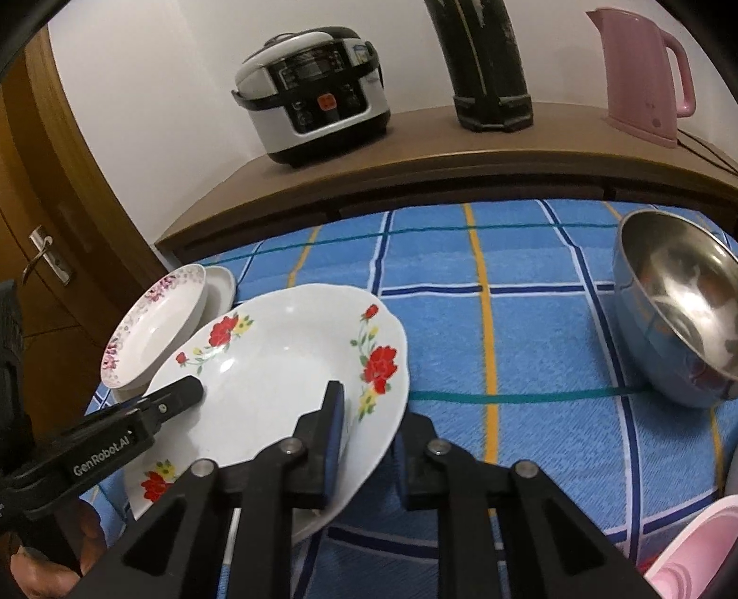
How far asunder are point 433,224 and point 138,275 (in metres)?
0.49

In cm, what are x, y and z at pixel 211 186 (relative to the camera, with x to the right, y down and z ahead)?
(-37.0, -27.6, 58.0)

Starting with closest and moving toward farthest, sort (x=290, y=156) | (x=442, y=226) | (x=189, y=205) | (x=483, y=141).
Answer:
(x=442, y=226) < (x=483, y=141) < (x=290, y=156) < (x=189, y=205)

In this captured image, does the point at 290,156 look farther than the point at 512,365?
Yes

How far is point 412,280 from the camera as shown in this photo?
21.0 centimetres

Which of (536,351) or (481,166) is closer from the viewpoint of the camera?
(536,351)

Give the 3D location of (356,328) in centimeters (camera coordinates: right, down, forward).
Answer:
(-0.6, 1.6, 15.5)

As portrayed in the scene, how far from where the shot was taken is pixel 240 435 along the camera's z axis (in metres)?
0.14

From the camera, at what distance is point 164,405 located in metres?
0.12

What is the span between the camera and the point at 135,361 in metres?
0.25

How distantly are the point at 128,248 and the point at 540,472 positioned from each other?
0.59 metres

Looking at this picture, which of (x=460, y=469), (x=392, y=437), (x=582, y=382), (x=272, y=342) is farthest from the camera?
(x=272, y=342)

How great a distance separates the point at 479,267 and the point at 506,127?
0.767 ft

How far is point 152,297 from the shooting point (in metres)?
0.30

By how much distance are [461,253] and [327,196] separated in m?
0.19

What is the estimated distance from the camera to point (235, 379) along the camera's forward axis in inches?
6.72

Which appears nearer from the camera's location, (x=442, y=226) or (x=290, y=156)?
(x=442, y=226)

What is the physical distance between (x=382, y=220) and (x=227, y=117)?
0.66 m

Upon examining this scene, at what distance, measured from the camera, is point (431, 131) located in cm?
35.8

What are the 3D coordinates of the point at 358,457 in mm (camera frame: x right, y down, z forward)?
(-3, 54, 89)

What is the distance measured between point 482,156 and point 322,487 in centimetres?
30.6

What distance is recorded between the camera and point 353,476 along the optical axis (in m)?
0.08

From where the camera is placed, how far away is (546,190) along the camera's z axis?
0.26m
